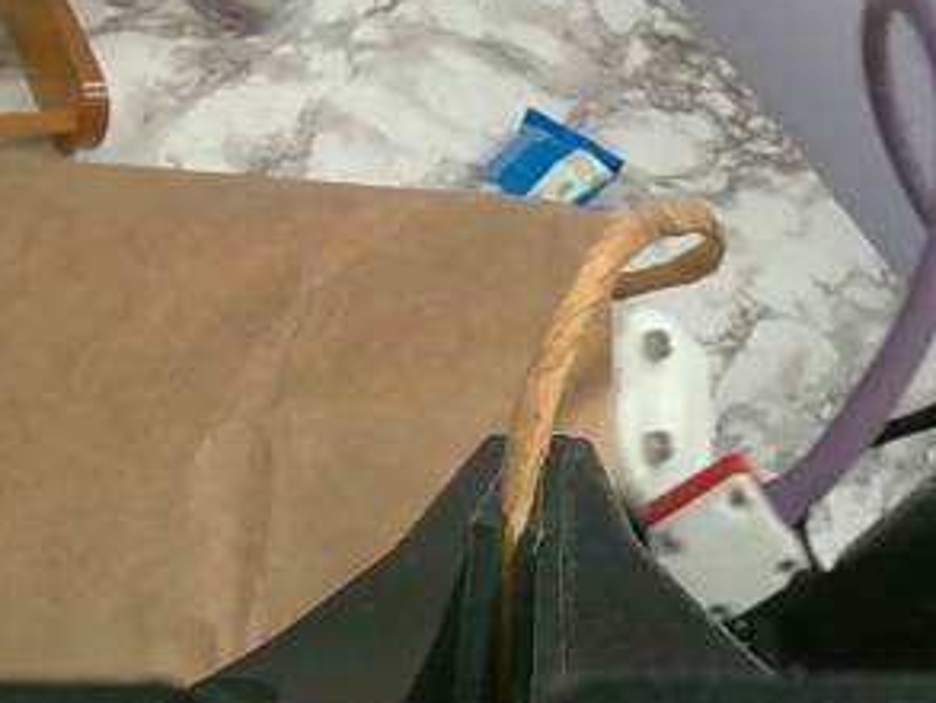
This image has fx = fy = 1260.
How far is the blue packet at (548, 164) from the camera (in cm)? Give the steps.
Actual size ≈ 5.8 cm
Opposite edges: (508, 144), (602, 191)
Size in the image = √((602 - 508)² + (191 - 144)²) = 105 px
Distance from the camera = focal length · actual size / size in the image = 1260 · 5.8 / 105 = 69.6 cm
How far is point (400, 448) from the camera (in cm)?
21.1
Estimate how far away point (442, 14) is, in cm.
73.9
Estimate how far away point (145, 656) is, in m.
0.185
